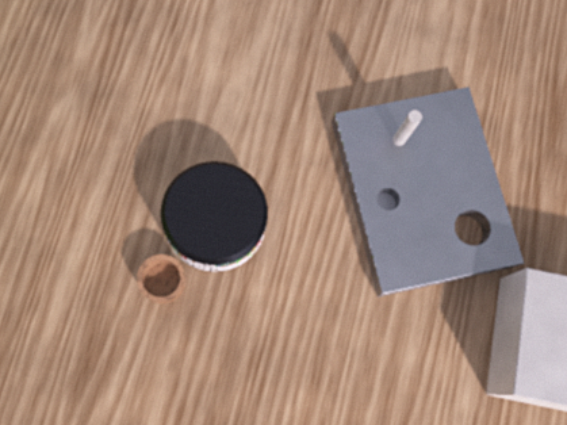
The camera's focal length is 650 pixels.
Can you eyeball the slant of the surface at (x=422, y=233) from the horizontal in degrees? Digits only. 0
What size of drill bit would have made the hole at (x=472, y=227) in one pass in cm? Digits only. 3.0
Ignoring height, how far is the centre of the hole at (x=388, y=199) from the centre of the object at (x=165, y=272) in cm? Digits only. 19.5
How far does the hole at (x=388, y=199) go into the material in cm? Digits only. 1.4
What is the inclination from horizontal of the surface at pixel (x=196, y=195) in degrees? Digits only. 0
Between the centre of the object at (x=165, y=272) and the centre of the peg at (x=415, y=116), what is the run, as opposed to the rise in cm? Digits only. 22.8
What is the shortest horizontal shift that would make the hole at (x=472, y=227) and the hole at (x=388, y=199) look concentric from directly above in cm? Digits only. 7.2
